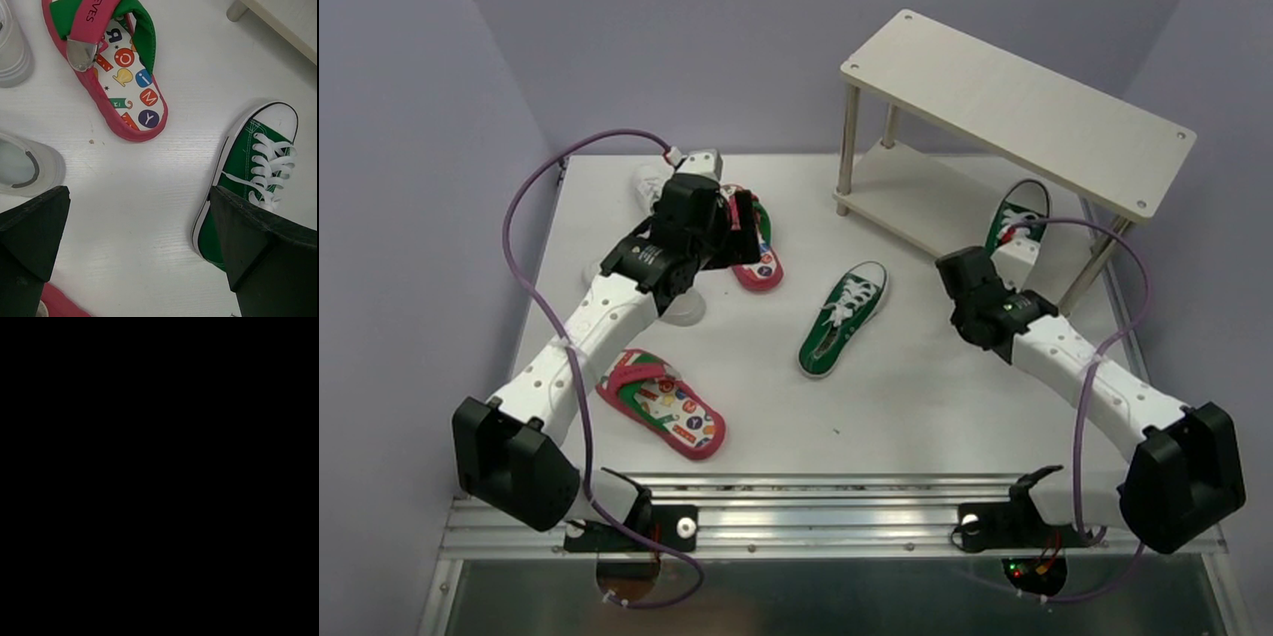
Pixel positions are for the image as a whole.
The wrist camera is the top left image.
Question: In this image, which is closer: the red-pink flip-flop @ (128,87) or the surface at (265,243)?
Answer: surface at (265,243)

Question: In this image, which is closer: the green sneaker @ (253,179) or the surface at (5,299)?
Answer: surface at (5,299)

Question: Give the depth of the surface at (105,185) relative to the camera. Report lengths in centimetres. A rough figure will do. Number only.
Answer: 36

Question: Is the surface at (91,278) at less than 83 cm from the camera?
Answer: yes

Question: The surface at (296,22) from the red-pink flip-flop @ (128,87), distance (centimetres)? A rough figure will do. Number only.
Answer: 25

